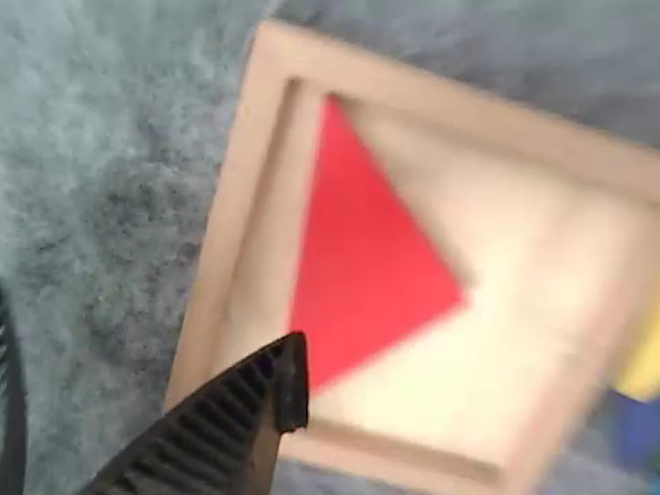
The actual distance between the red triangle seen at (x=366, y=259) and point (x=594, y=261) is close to 6.1 centimeters.
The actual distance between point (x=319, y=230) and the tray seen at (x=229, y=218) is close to 2.5 centimeters.
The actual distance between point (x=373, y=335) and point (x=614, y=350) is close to 6.7 centimeters.
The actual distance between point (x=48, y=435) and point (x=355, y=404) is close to 10.5 centimeters.
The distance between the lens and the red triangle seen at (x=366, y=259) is 16.9 centimeters.
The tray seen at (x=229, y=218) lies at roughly 16.0 centimeters from the camera.
